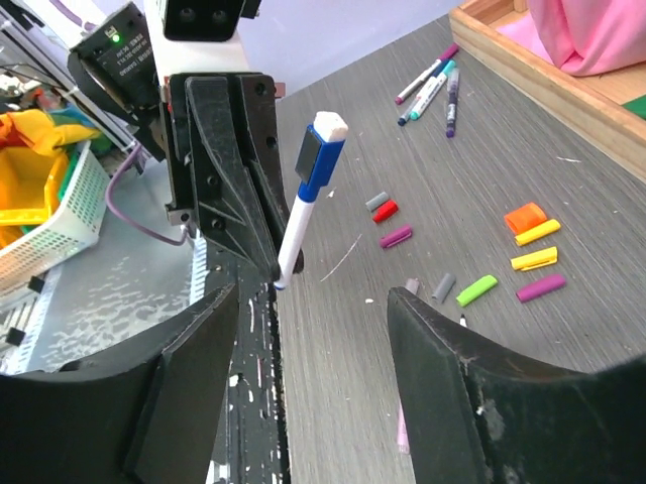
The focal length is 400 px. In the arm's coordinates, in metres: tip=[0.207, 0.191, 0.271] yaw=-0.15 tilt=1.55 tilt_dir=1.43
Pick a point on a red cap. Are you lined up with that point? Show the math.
Red cap: pixel (387, 211)
Where the gripper would land, going straight down: (433, 443)
Error right in the image ≈ -0.008 m
Error up in the image ≈ 0.262 m
Image right, in the arm's axes = (cos(yaw), sin(yaw)) = (cos(-0.15), sin(-0.15)) = (0.989, -0.149)
Image up, in the arm's axes = (-sin(yaw), cos(yaw)) = (0.149, 0.989)
Move = error right * image right + error up * image up = -0.008 * (0.989, -0.149) + 0.262 * (0.149, 0.989) = (0.031, 0.260) m
Target = tip + move = (0.207, 0.191) + (0.031, 0.260) = (0.238, 0.451) m
Length of the move = sqrt(0.031^2 + 0.260^2) = 0.262 m
Lined up (within 0.02 m)? 0.262 >= 0.02, so no
